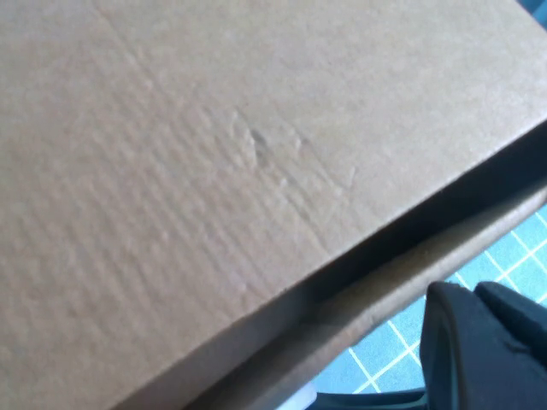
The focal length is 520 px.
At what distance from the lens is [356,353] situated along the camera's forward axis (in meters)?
0.423

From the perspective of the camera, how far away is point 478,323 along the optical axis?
9.5 centimetres

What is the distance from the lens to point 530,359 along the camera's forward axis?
0.279ft

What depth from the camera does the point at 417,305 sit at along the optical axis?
1.502 feet

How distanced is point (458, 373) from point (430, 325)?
1.28 inches

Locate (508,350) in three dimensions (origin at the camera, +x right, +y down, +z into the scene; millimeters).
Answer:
(40, 23, 86)

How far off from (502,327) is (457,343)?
0.042 feet

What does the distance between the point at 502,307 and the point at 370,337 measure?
344 mm

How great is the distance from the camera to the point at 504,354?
0.085 meters

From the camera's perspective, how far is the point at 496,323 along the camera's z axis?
0.095 metres

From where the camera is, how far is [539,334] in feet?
0.298

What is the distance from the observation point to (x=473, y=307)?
0.333 feet

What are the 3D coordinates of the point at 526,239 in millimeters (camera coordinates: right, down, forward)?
(265, 28, 534)

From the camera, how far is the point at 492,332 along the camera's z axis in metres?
0.092

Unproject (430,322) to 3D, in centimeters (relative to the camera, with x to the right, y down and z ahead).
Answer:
(3.5, 2.4, 11.2)
